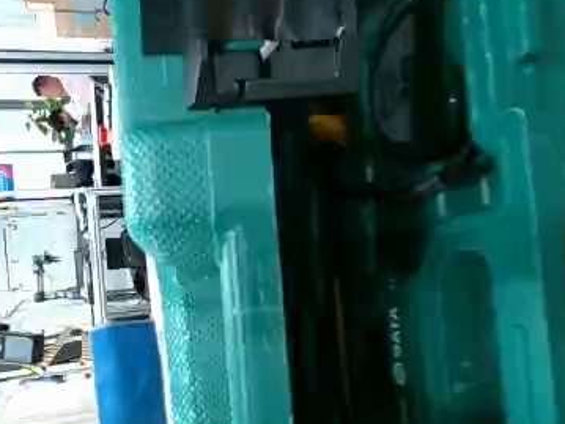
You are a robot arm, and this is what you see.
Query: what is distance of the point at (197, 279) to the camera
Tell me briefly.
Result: It's 153 mm away.
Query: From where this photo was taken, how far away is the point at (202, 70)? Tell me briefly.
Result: The point at (202, 70) sits about 142 mm away.
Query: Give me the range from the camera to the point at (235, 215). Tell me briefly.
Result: That's 145 mm.
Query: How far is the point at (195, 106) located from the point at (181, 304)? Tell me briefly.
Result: It comes to 50 mm.
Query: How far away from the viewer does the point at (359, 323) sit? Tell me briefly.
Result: Around 203 mm.
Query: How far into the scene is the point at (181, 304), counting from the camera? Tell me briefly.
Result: It's roughly 156 mm from the lens.
